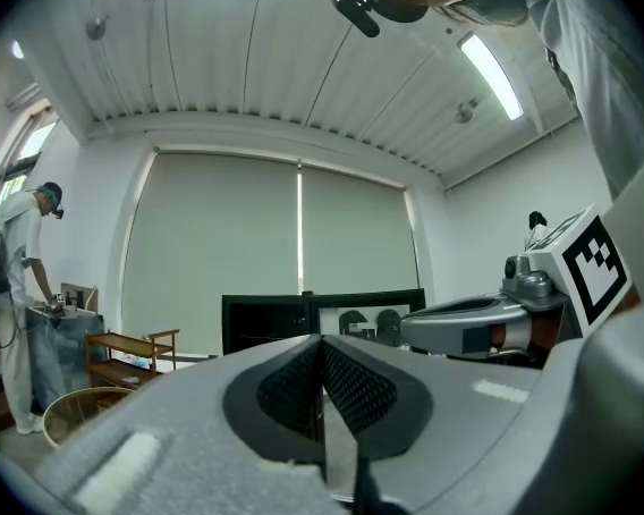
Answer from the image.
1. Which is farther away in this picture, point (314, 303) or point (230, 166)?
point (230, 166)
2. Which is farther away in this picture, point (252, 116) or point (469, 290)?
point (469, 290)
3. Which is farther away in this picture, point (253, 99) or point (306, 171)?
point (306, 171)
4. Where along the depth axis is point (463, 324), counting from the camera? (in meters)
0.10 meters
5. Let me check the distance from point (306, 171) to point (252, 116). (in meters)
0.92 meters
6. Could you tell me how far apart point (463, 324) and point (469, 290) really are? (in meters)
3.22 meters
